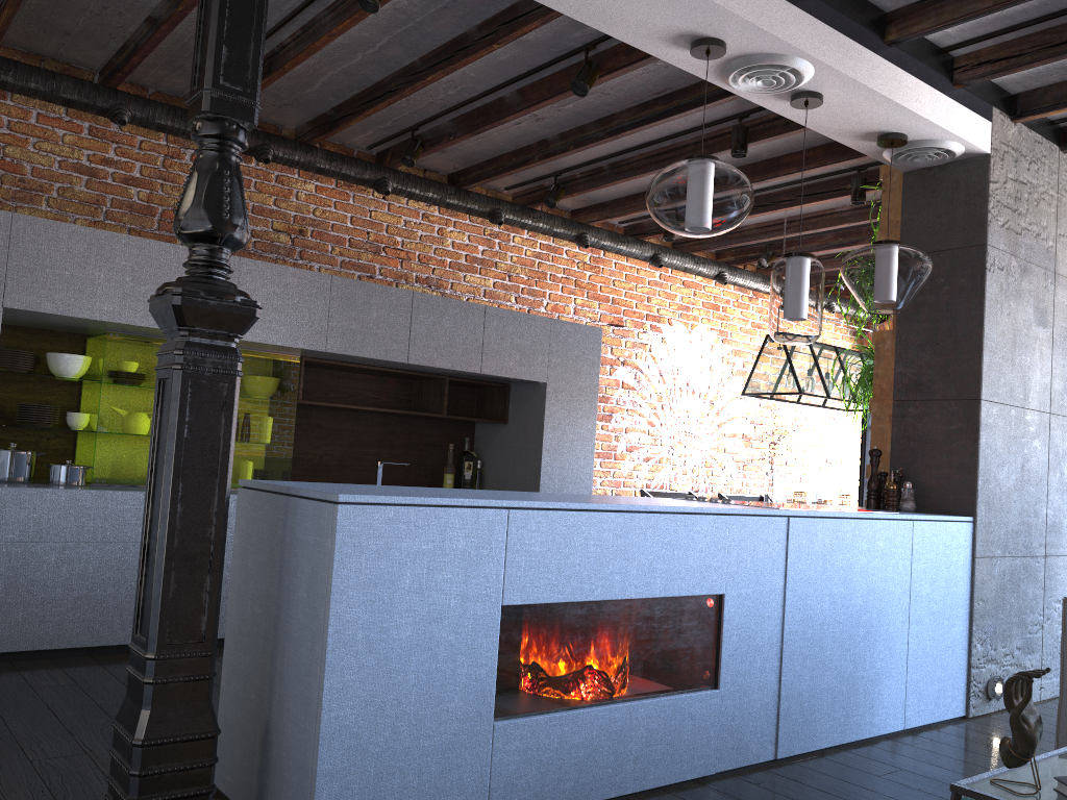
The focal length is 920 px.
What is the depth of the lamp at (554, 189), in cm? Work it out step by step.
Opposite edges: (557, 175), (545, 206)
Physical span ≈ 20.0 cm
Span in the image = sqrt((557 - 545)^2 + (206 - 175)^2) = 33 px
Distance = focal length * physical span / span in the image = 920 * 20.0 / 33 = 557.6 cm
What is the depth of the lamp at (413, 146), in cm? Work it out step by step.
Opposite edges: (419, 137), (406, 167)
Physical span ≈ 18.1 cm
Span in the image = sqrt((419 - 406)^2 + (167 - 137)^2) = 33 px
Distance = focal length * physical span / span in the image = 920 * 18.1 / 33 = 504.6 cm
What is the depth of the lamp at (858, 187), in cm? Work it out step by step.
Opposite edges: (858, 170), (858, 205)
Physical span ≈ 19.7 cm
Span in the image = 205 - 170 = 35 px
Distance = focal length * physical span / span in the image = 920 * 19.7 / 35 = 517.8 cm
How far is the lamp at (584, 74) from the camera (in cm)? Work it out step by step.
Opposite edges: (589, 48), (571, 91)
Physical span ≈ 19.8 cm
Span in the image = sqrt((589 - 571)^2 + (91 - 48)^2) = 47 px
Distance = focal length * physical span / span in the image = 920 * 19.8 / 47 = 387.6 cm
